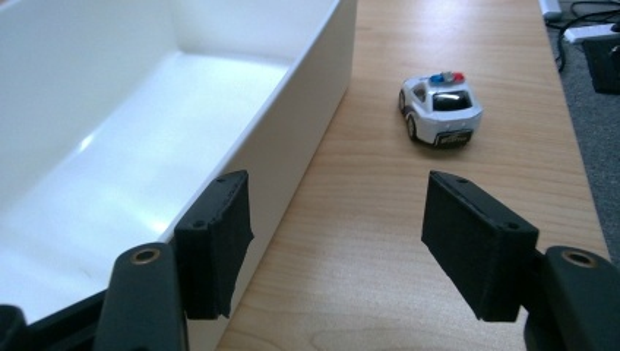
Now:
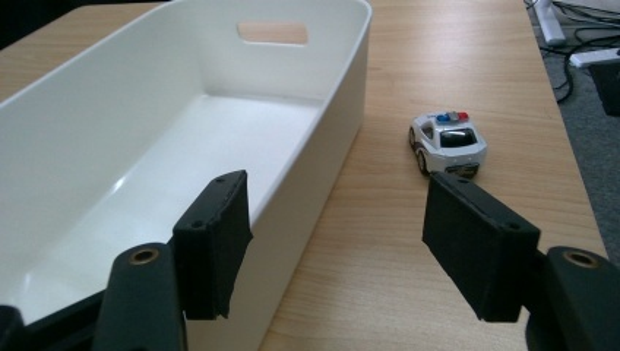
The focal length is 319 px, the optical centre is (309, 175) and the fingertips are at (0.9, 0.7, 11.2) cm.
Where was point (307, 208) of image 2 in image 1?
[284, 173]
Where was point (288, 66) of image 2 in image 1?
[269, 21]
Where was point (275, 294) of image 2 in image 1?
[247, 266]
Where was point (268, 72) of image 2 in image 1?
[247, 27]
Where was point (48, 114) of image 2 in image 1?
out of view
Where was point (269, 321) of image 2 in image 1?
[242, 294]
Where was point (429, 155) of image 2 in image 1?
[419, 119]
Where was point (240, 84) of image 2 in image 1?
[218, 41]
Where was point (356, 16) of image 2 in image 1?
out of view
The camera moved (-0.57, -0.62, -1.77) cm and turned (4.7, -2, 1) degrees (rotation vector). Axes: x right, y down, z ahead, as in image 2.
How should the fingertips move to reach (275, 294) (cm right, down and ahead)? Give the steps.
Same point in image 1: (247, 266)
Lens distortion: small
Corrected for the turn = (247, 266) rotated by (-4.7, 2, -1) degrees = (259, 295)
Parallax in x = 259 - 275 = -16 px
Pixels from centre = 259 - 309 = -50 px
Depth = (focal length · move right - pixels from centre · move ahead) / parallax = (319 · (-0.57) - (-50) · (-1.77)) / (-16) = (-181.83 - 88.5) / (-16) = -270.33 / (-16) = 16.9 cm
Right of the camera = (x - centre x) · depth / focal length = (275 - 309) · 16.9 / 319 = -1.8 cm
Down from the camera = (y - centre y) · depth / focal length = (294 - 175) · 16.9 / 319 = 6.3 cm
From the fingertips = (right, down, depth) - fingertips = (-1.8, 6.3, 16.9) - (0.9, 0.7, 11.2) = (-2.7, 5.6, 5.7) cm
Between the fingers? no
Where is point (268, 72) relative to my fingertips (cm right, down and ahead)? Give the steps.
Same point in image 1: (247, 27)
Lens distortion: small
Corrected for the turn = (247, 27) rotated by (-4.7, 2, -1) degrees = (258, 59)
Parallax in y = 59 - 72 = -13 px
Pixels from centre = 59 - 175 = -116 px
Depth = (focal length · move down - pixels from centre · move ahead) / parallax = (319 · (-0.62) - (-116) · (-1.77)) / (-13) = (-197.78 - 205.32) / (-13) = -403.1 / (-13) = 31.0 cm
Right of the camera = (x - centre x) · depth / focal length = (268 - 309) · 31.0 / 319 = -4.0 cm
Down from the camera = (y - centre y) · depth / focal length = (72 - 175) · 31.0 / 319 = -10.0 cm
From the fingertips = (right, down, depth) - fingertips = (-4.0, -10.0, 31.0) - (0.9, 0.7, 11.2) = (-4.9, -10.7, 19.8) cm
Between the fingers? no
